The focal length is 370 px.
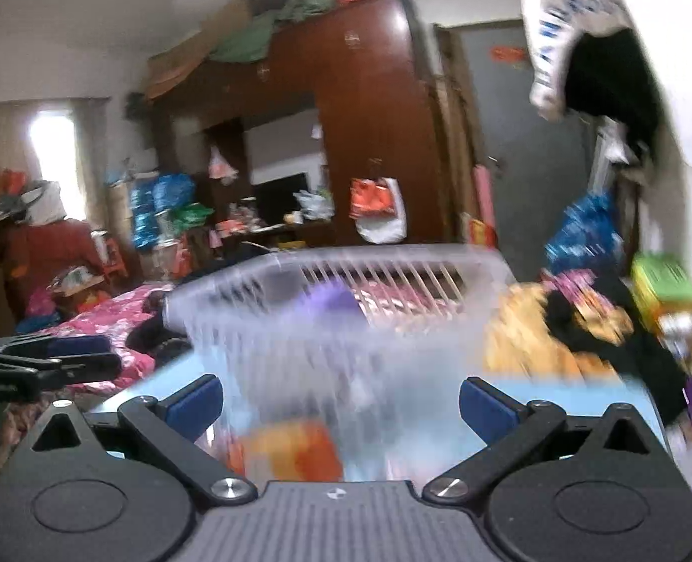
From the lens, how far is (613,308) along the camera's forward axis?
0.895 metres

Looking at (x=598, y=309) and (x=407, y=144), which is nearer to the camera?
(x=598, y=309)

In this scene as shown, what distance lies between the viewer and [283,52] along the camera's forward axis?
2.491 m

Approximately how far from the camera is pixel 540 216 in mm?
2376

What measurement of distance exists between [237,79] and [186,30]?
1412mm

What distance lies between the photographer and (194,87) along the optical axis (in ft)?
9.568

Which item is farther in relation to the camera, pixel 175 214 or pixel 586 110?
pixel 175 214

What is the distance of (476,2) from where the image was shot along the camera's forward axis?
2253 mm

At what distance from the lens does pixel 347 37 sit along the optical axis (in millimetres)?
2264

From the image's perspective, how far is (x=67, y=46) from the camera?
2478 millimetres

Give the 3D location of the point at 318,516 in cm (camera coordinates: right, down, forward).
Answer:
(-0.4, 3.4, 4.7)

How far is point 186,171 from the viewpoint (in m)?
3.223

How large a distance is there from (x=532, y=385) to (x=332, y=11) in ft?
9.361

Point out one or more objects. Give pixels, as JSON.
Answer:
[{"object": "flowered pink quilt", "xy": [96, 326]}]

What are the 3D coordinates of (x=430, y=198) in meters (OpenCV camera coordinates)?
(0.557, -0.547, 2.394)

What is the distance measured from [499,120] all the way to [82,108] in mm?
3887

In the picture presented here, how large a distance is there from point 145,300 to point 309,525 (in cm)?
197.7
